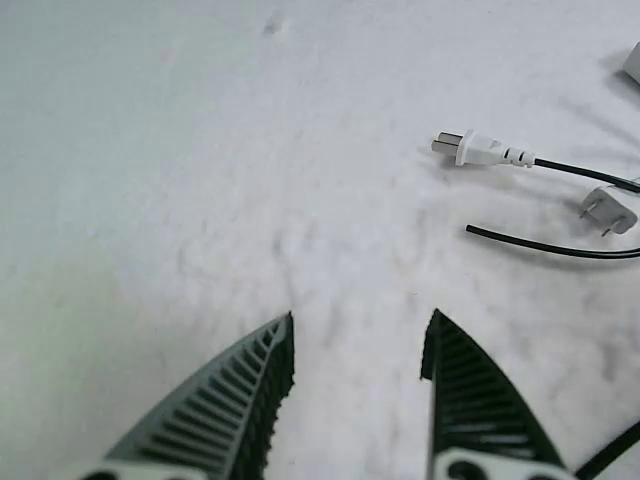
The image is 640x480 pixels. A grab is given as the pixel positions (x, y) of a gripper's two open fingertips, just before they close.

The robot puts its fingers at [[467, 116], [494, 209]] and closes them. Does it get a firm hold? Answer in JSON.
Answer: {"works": true}

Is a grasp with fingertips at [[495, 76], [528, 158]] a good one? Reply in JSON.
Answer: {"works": false, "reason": "misses"}

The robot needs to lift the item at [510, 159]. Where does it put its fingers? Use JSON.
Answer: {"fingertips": [[472, 198], [484, 126]]}

